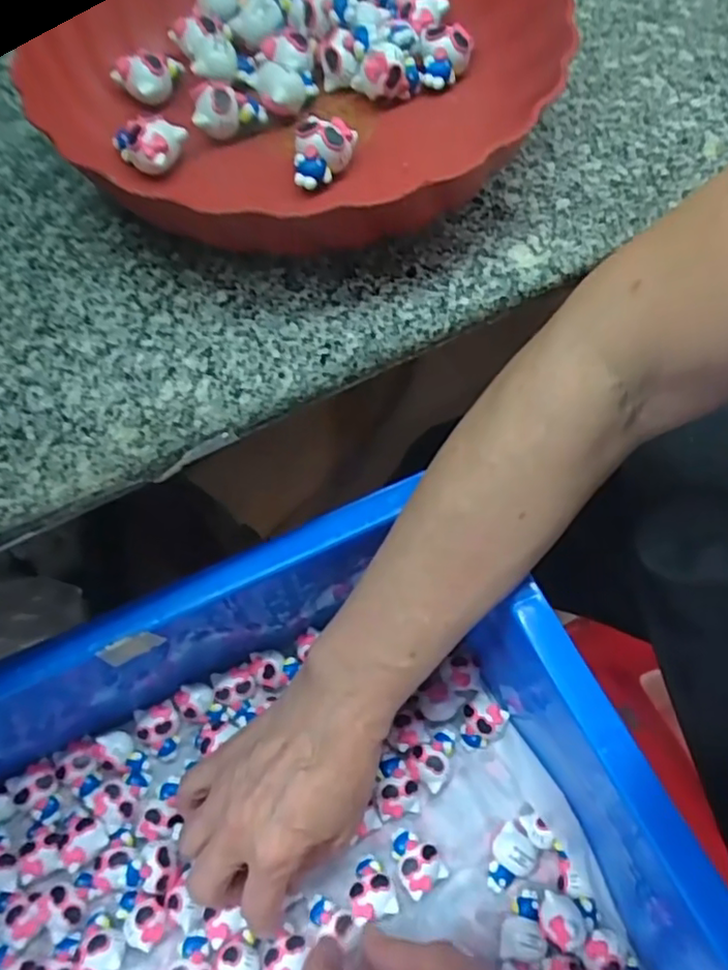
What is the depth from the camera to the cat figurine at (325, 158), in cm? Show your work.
Opposite edges: (312, 114), (312, 192)
Physical size parallel to the image plane ~ 3.5 cm
Apparent size = 192 - 114 = 78 px
Focal length ~ 650 px
Depth = focal length * physical size / apparent size = 650 * 3.5 / 78 = 29.2 cm
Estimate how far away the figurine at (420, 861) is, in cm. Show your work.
Opposite edges: (399, 829), (431, 890)
Physical size parallel to the image plane ~ 3.9 cm
Apparent size = sqrt((431 - 399)**2 + (890 - 829)**2) = 69 px
Depth = focal length * physical size / apparent size = 650 * 3.9 / 69 = 36.7 cm
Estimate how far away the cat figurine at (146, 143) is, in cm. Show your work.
Opposite edges: (116, 133), (179, 160)
Physical size parallel to the image plane ~ 3.2 cm
Apparent size = sqrt((179 - 116)**2 + (160 - 133)**2) = 69 px
Depth = focal length * physical size / apparent size = 650 * 3.2 / 69 = 30.1 cm
